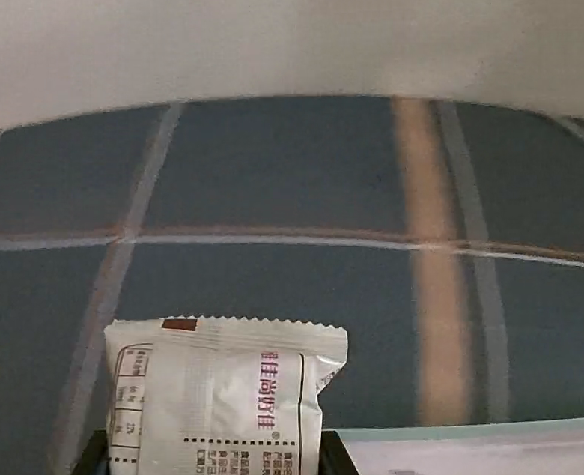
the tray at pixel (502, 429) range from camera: 8.2 in
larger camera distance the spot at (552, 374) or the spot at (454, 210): The spot at (454, 210)
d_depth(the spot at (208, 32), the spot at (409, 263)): 2.7 in
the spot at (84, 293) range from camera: 10.8 in
